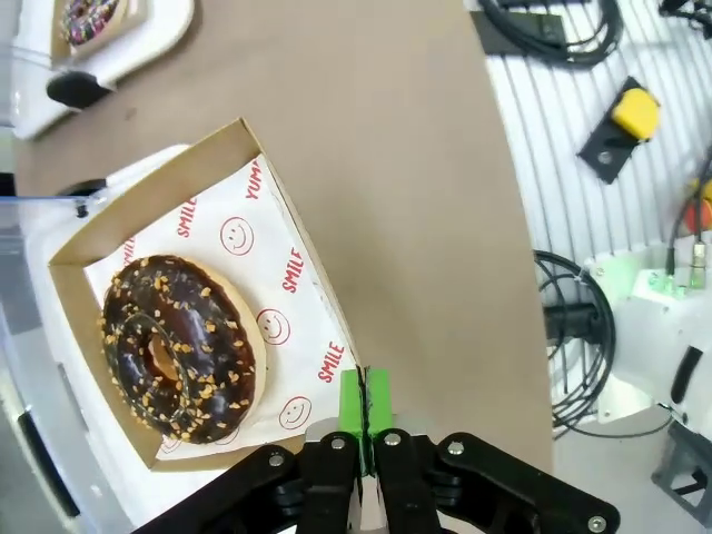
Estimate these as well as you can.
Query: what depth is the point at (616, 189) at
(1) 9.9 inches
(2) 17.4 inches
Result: (2) 17.4 inches
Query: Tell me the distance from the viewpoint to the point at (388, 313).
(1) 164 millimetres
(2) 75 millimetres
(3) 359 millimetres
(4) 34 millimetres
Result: (3) 359 millimetres
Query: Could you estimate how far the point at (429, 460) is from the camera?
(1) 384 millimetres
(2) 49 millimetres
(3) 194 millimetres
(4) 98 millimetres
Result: (4) 98 millimetres
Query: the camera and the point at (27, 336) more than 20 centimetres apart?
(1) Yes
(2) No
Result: (1) Yes
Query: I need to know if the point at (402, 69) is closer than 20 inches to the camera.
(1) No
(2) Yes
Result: (2) Yes
